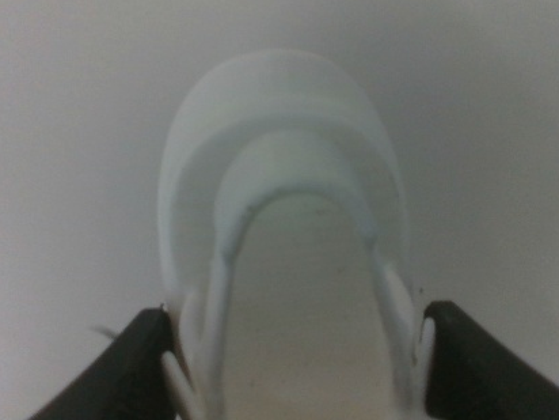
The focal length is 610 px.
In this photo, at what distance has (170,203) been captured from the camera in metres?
0.145

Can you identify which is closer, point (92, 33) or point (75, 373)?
point (92, 33)

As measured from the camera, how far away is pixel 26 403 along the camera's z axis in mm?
171

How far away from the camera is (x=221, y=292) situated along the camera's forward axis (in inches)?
4.89

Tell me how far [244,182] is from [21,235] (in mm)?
65

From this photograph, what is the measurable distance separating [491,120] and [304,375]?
85 millimetres

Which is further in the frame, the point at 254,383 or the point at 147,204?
the point at 147,204

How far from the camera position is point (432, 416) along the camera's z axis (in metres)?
0.113

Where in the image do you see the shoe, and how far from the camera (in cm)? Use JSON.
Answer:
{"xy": [286, 224], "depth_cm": 12.5}

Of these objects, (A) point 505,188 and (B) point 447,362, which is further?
(A) point 505,188

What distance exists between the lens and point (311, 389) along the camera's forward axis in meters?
0.118

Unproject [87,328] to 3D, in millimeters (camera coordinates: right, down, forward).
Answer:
(-51, 32, 166)

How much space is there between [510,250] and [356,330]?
0.073 m

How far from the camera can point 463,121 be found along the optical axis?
159 millimetres

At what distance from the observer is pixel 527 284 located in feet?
0.574

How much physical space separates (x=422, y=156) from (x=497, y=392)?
0.087 m

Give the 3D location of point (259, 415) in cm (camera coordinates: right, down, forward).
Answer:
(-0.4, 3.9, 11.8)

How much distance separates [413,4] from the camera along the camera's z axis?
14.9 cm
